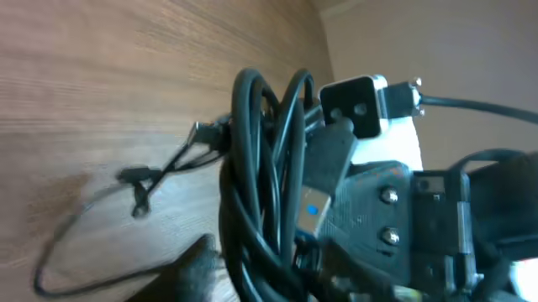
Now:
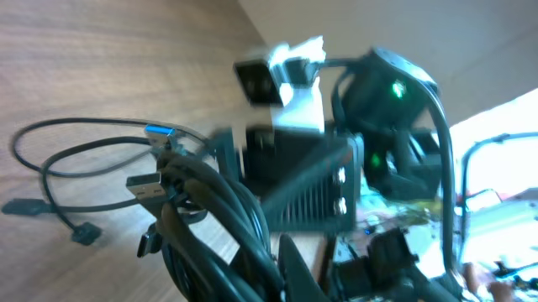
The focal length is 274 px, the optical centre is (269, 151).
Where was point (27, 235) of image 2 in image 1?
[36, 188]
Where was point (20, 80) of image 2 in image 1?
[103, 30]
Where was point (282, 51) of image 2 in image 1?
moved
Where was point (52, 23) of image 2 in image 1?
out of view
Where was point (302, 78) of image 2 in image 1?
moved
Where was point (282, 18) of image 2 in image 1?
[361, 62]
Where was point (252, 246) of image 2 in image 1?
on the gripper
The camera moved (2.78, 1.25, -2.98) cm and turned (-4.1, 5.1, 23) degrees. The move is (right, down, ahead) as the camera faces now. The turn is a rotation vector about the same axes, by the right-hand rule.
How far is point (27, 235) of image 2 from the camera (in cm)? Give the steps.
Match in image 1: (36, 188)
Lens distortion: small
With the camera's turn undone = (36, 188) rotated by (4.1, -5.1, -23) degrees = (29, 269)
Shift in y = 269 - 235 = 34 px
Pixels from centre = 269 - 151 = 118 px
Depth = (focal length × move down - pixels from centre × move ahead) / shift = (274 × 1.25 - 118 × (-2.98)) / 34 = (342.5 - (-351.64)) / 34 = 694.14 / 34 = 20.4 cm
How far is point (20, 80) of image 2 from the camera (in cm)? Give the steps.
Match in image 1: (103, 30)
Lens distortion: small
With the camera's turn undone = (103, 30) rotated by (4.1, -5.1, -23) degrees = (20, 85)
Shift in y = 85 - 80 = 5 px, too small to triangulate
Depth ≈ 24.9 cm
